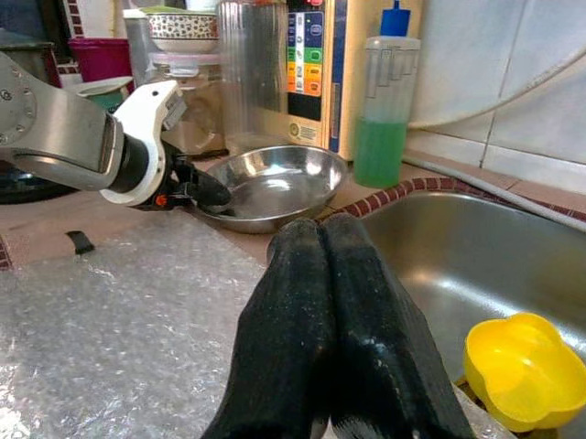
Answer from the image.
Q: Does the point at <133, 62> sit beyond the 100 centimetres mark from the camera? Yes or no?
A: no
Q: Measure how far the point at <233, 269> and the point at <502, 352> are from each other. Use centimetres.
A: 33.3 centimetres
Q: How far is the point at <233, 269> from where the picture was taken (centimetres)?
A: 27.4 centimetres
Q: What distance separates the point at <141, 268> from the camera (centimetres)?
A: 27.9 centimetres
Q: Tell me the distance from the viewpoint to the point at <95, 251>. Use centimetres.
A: 30.2 centimetres
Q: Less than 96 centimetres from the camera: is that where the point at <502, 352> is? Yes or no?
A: yes
